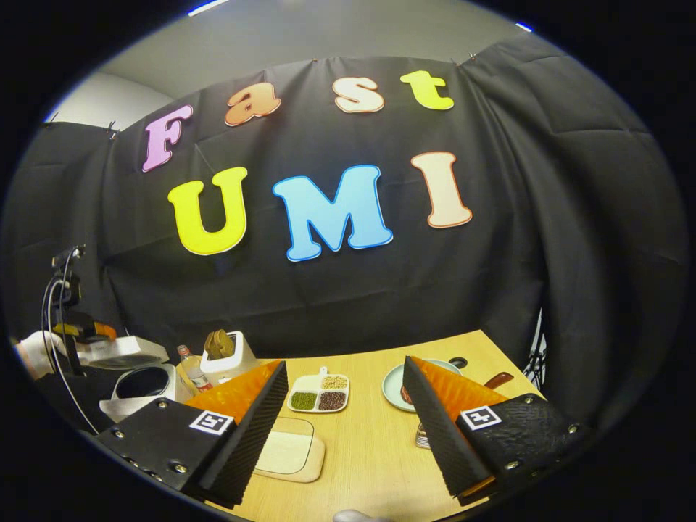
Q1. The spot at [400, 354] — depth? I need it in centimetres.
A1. Approximately 66.5 cm

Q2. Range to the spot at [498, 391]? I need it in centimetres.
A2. Approximately 39.7 cm

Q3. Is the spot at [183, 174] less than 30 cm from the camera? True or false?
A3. False

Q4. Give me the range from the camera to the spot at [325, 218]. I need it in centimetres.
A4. Approximately 72.2 cm

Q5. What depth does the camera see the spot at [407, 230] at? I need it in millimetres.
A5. Approximately 740 mm

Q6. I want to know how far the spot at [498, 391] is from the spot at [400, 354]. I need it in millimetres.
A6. Approximately 340 mm

